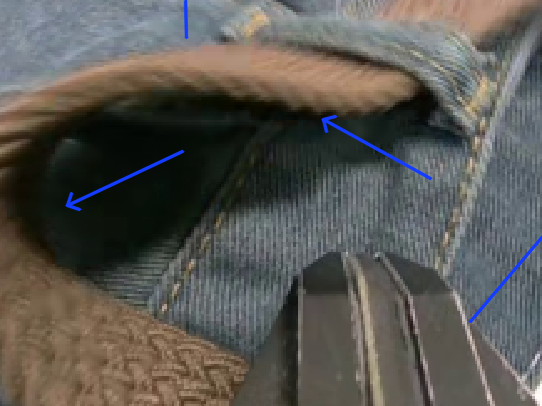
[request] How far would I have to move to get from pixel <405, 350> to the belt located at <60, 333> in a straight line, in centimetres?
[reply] Approx. 4.5 centimeters.
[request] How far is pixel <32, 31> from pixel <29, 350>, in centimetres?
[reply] Approx. 7.8 centimeters.
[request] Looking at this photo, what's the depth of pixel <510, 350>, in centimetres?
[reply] Approx. 9.4 centimeters.
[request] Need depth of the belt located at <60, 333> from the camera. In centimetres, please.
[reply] Approx. 8.1 centimeters.
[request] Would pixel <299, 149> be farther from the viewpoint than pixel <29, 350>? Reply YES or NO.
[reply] YES.
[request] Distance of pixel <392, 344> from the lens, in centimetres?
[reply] Approx. 6.5 centimeters.
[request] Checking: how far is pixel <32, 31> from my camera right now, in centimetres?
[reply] Approx. 13.2 centimeters.
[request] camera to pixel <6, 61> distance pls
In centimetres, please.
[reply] Approx. 12.7 centimeters.
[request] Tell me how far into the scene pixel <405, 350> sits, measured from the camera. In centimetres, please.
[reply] Approx. 6.5 centimeters.
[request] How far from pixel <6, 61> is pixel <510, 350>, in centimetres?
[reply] Approx. 11.0 centimeters.
